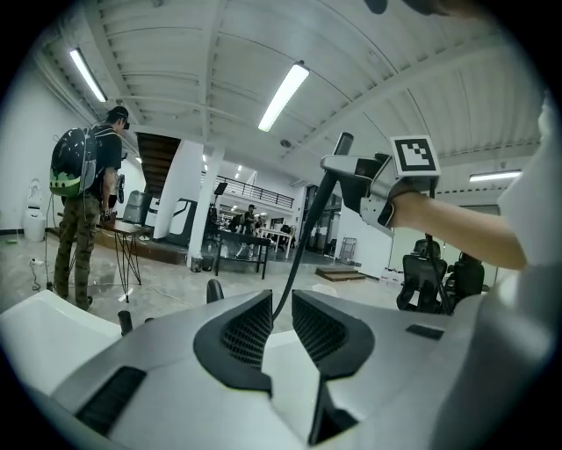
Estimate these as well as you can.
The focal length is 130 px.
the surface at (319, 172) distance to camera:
3.5 m
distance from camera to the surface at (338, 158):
0.2 m
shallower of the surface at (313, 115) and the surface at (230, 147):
the surface at (313, 115)
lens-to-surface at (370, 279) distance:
3.9 m
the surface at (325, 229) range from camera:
5.7 m
